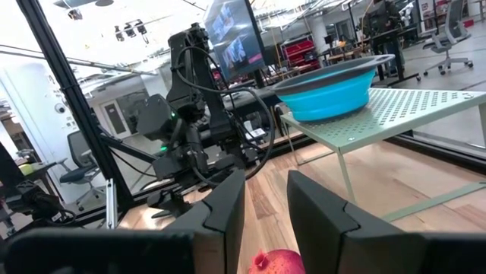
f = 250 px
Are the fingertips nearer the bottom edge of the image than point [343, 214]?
No.
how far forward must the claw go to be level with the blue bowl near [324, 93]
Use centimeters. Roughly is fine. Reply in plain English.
Depth-wise, along the approach, the blue bowl near [324, 93] lies in front of the fingers by 30 centimeters.
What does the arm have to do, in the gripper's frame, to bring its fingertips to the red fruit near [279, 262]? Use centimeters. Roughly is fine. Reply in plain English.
Measured from the fingertips in gripper coordinates, the red fruit near [279, 262] lies 2 centimeters to the right, 14 centimeters down and 9 centimeters forward.
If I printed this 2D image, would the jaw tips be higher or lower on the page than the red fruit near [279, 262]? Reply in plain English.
The jaw tips are higher in the 2D image.
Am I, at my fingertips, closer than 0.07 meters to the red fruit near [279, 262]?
No
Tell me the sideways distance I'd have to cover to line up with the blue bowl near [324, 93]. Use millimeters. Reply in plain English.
Lining my fingers up with the blue bowl near [324, 93] takes a sideways move of 118 millimeters to the right.
